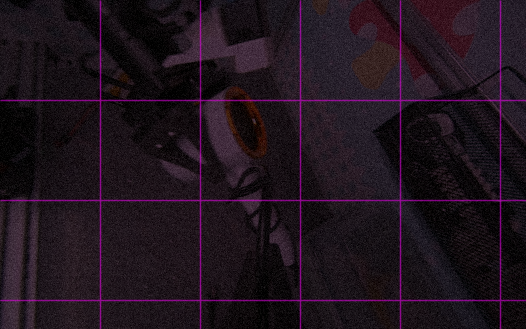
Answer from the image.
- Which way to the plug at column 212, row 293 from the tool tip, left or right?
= left
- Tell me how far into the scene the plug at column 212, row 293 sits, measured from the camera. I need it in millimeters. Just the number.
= 417
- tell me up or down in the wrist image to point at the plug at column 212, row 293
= down
